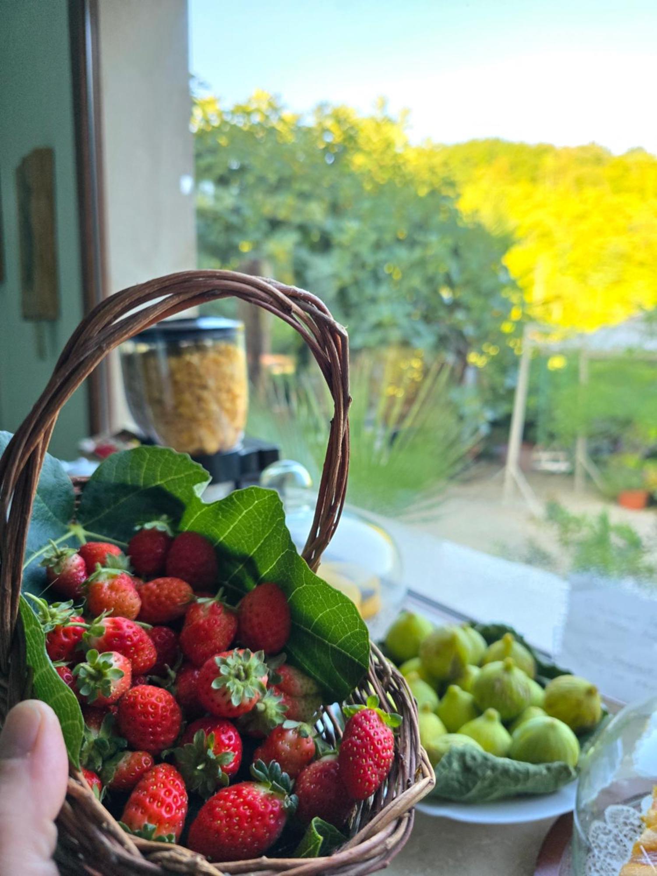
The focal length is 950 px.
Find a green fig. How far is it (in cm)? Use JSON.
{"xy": [545, 742], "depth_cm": 81.2}
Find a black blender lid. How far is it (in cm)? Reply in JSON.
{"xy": [190, 328], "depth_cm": 121.0}
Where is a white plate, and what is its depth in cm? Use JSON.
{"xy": [504, 807], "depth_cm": 80.0}
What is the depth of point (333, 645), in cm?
70.2
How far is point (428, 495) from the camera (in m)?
1.616
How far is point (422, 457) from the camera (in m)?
1.576
